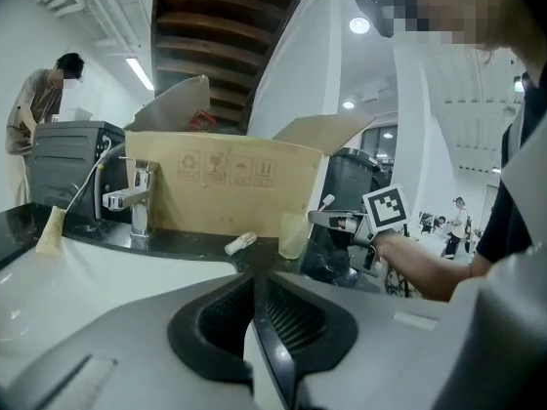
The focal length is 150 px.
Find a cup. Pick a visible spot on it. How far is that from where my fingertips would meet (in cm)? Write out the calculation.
Where the fingertips would meet: at (266, 271), depth ≈ 11.0 cm
Cup: at (292, 233), depth ≈ 33.2 cm
Forward = object depth − fingertip depth = 33.2 − 11.0 = 22.2 cm
Right of the fingertips ≈ 7.6 cm
Down from the fingertips ≈ 1.6 cm
Total distance = √(forward² + right² + down²) = √(22.2² + 7.6² + 1.6²) = 23.5 cm
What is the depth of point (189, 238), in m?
0.333
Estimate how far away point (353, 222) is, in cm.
23.6
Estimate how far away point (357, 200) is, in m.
0.938
